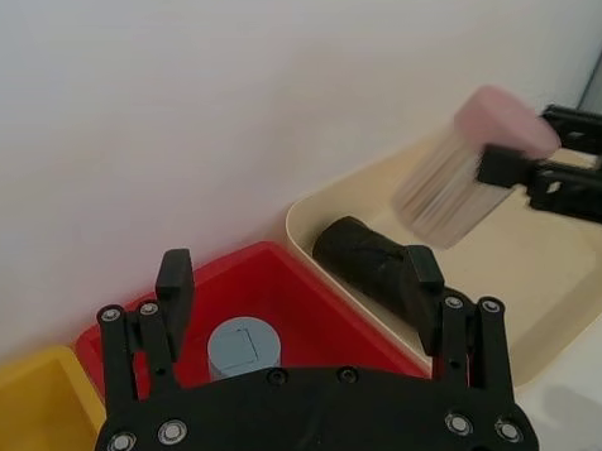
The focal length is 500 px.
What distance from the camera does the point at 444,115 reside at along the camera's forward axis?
1.895 feet

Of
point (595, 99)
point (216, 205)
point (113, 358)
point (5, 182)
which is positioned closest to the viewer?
point (113, 358)

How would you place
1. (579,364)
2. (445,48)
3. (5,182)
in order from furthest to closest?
(445,48) → (579,364) → (5,182)

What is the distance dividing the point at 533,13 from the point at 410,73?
221 millimetres

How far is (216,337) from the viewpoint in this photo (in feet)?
1.15

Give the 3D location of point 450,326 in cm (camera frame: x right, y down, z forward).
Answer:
(4.2, 2.8, 14.1)

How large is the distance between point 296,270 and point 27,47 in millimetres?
251

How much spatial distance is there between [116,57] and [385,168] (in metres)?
0.32

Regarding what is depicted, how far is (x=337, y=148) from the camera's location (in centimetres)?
47.8

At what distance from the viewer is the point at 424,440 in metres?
0.10

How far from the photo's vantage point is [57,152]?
0.977ft

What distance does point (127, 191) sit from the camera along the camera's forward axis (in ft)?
1.14

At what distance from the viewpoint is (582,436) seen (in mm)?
396

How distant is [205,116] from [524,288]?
0.36 m

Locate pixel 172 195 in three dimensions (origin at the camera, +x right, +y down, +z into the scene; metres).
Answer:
(-0.097, -0.023, 0.375)

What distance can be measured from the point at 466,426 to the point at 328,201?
0.41 meters

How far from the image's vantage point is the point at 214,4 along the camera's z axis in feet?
1.03

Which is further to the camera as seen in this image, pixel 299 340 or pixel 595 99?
pixel 595 99

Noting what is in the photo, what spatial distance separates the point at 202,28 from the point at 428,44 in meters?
0.26

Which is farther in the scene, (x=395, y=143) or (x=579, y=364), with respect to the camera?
(x=395, y=143)

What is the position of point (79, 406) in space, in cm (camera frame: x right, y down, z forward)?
(-16.3, 13.3, 36.3)

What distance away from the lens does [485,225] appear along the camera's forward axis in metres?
0.58
